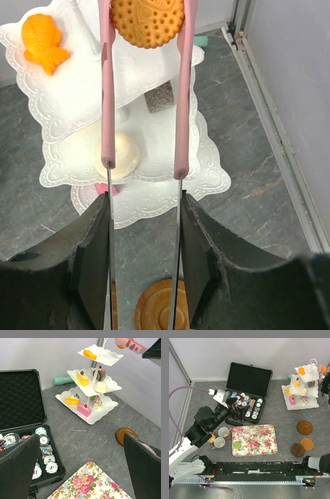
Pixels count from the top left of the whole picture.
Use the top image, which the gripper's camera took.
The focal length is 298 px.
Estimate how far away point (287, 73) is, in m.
0.474
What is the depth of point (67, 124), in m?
0.247
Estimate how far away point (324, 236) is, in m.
0.446
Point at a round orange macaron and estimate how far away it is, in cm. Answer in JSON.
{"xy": [148, 21], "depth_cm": 16.0}
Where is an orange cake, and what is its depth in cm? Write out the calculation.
Pixel: (41, 40)
Edges: (24, 51), (62, 36)
Span in the image = √((62 − 24)² + (51 − 36)²) = 41 px
True span ≈ 3.7 cm
Depth = focal length × true span ÷ span in the image = 298 × 3.7 ÷ 41 = 26.9 cm
